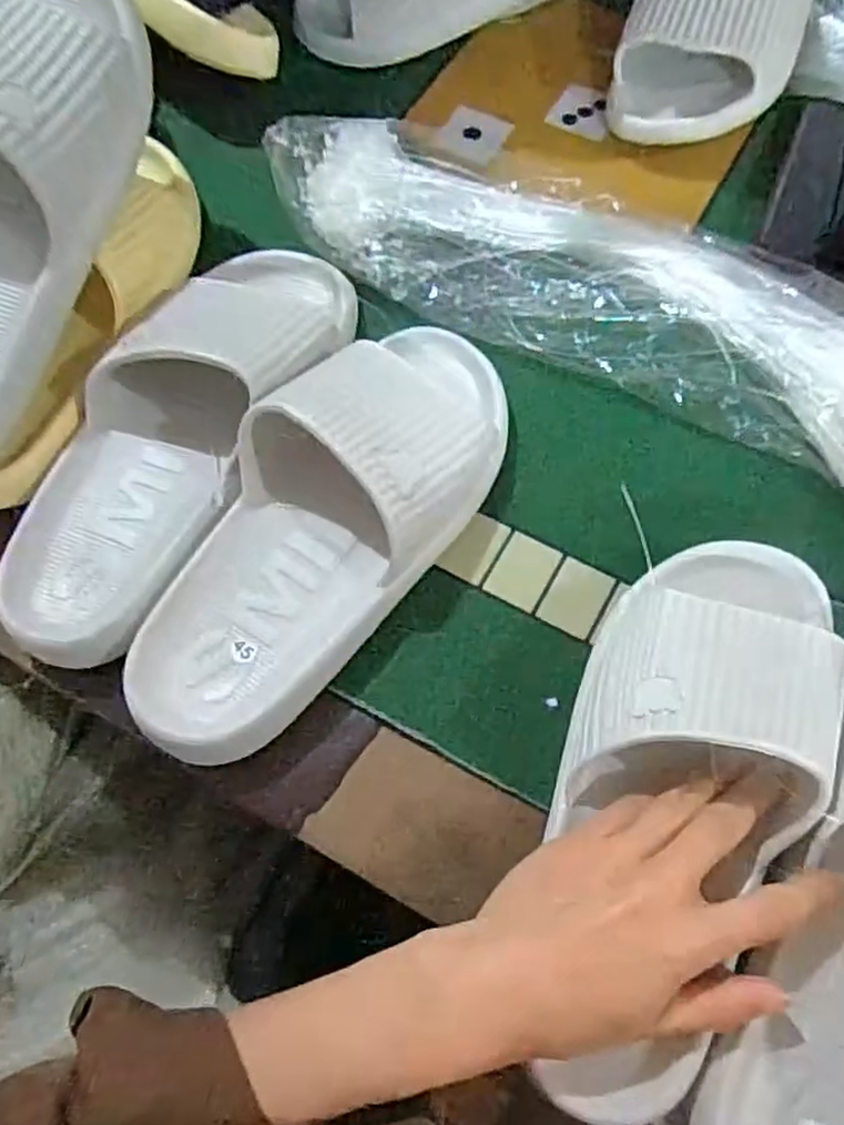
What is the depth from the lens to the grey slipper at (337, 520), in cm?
38.1
